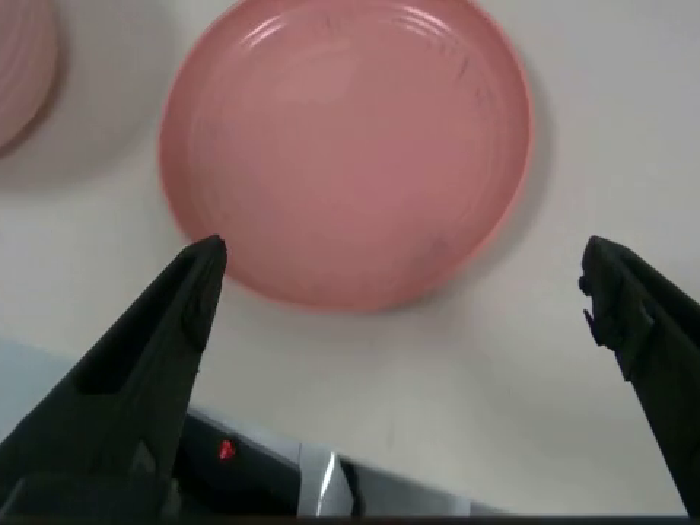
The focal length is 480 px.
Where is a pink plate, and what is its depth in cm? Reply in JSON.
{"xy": [346, 129], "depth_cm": 23.3}
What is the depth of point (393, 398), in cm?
19.9
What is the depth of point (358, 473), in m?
0.20
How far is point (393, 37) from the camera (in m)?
0.23
